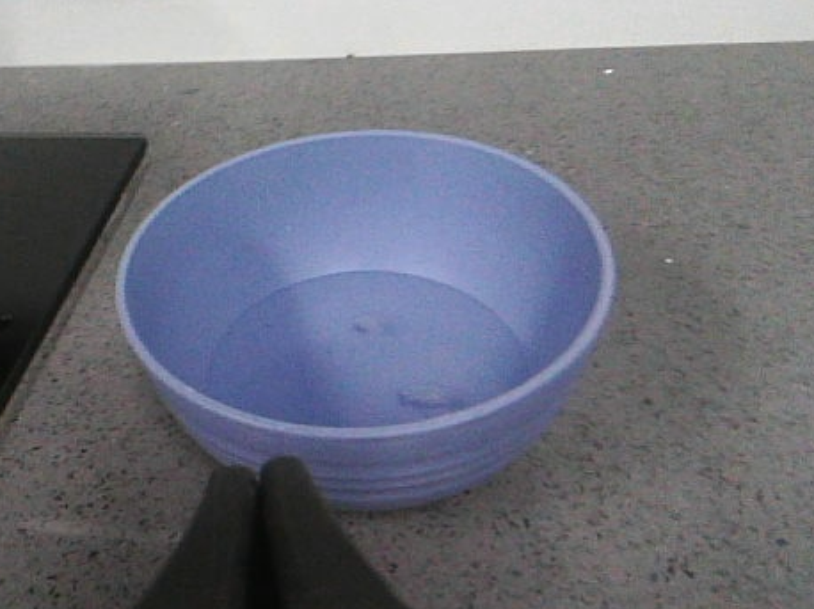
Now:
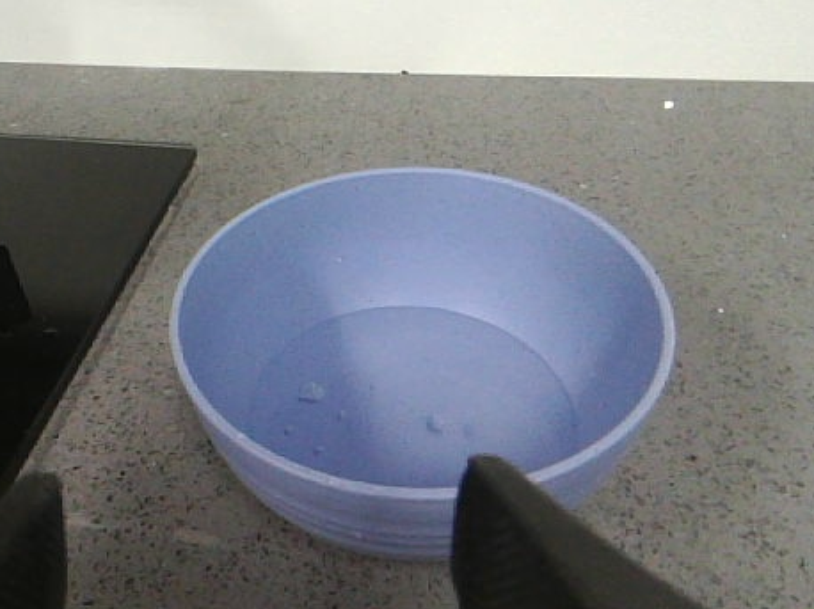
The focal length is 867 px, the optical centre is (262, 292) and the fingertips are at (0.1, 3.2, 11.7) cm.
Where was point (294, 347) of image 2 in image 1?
[249, 316]
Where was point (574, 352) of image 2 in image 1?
[522, 302]
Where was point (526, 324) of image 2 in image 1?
[476, 279]
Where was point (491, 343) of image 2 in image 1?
[443, 301]
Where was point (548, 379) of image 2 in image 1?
[499, 329]
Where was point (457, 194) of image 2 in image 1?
[398, 154]
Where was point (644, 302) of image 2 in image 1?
[583, 246]
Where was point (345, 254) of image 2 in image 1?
[295, 222]
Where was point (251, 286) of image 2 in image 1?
[200, 257]
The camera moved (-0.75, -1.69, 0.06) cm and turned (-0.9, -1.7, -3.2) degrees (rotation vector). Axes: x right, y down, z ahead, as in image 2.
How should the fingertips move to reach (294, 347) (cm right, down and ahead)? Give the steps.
In image 1: (249, 316)
Lens distortion: small
Corrected for the turn = (249, 316) rotated by (0.9, 1.7, 3.2) degrees = (274, 302)
Shift in y = 302 - 347 = -45 px
Pixels from centre = 302 - 292 = 10 px
Depth = (focal length · move down - pixels from centre · move ahead) / shift = (867 · (-1.69) - 10 · 0.06) / (-45) = (-1465.23 - 0.6) / (-45) = -1465.83 / (-45) = 32.6 cm
Right of the camera = (x - centre x) · depth / focal length = (294 - 262) · 32.6 / 867 = 1.2 cm
Down from the camera = (y - centre y) · depth / focal length = (347 - 292) · 32.6 / 867 = 2.1 cm
Offset = (right, down, depth) - fingertips = (1.2, 2.1, 32.6) - (0.1, 3.2, 11.7) = (1.1, -1.1, 20.9) cm
Between the fingers? no
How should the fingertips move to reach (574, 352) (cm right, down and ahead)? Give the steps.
In image 1: (522, 302)
Lens distortion: small
Corrected for the turn = (522, 302) rotated by (0.9, 1.7, 3.2) degrees = (550, 304)
Shift in y = 304 - 352 = -48 px
Pixels from centre = 304 - 292 = 12 px
Depth = (focal length · move down - pixels from centre · move ahead) / shift = (867 · (-1.69) - 12 · 0.06) / (-48) = (-1465.23 - 0.72) / (-48) = -1465.95 / (-48) = 30.5 cm
Right of the camera = (x - centre x) · depth / focal length = (574 - 262) · 30.5 / 867 = 11.0 cm
Down from the camera = (y - centre y) · depth / focal length = (352 - 292) · 30.5 / 867 = 2.1 cm
Offset = (right, down, depth) - fingertips = (11.0, 2.1, 30.5) - (0.1, 3.2, 11.7) = (10.9, -1.1, 18.8) cm
Between the fingers? no
